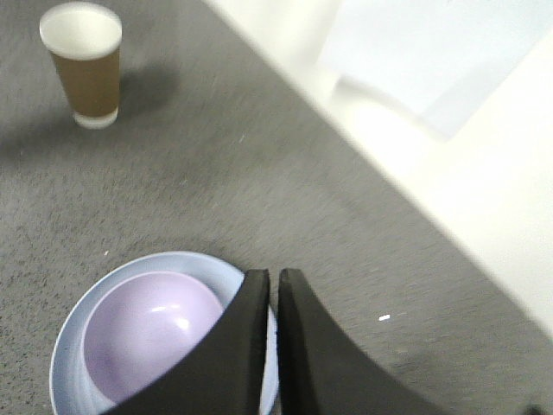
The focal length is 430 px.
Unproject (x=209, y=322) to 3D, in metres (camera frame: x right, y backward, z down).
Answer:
(-0.076, -0.454, 0.136)

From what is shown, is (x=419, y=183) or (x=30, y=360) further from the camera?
(x=419, y=183)

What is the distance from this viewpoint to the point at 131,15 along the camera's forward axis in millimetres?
715

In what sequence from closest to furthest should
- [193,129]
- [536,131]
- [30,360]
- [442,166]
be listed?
[30,360], [536,131], [442,166], [193,129]

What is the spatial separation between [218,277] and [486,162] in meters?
0.347

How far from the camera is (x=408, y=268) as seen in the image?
1.840 feet

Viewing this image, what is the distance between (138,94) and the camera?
24.59 inches

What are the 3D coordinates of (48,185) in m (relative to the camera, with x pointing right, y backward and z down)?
(-0.281, -0.515, -0.012)

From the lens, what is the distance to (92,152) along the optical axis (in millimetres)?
553

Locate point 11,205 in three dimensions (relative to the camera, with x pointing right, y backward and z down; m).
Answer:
(-0.310, -0.491, 0.012)

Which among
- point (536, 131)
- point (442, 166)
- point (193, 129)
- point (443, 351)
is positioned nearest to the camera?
point (536, 131)

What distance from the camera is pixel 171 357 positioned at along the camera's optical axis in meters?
0.434

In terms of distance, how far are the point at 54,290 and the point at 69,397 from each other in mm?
113

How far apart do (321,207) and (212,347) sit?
20.19 inches

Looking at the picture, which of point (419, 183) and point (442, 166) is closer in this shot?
point (442, 166)

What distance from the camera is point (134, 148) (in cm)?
57.1

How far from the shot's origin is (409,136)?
0.583 metres

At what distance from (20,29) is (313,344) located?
29.35 inches

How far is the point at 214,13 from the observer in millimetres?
763

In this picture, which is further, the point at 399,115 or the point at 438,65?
the point at 399,115

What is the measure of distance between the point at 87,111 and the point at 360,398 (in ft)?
1.844

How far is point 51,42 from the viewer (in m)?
0.488

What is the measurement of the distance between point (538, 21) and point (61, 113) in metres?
0.567
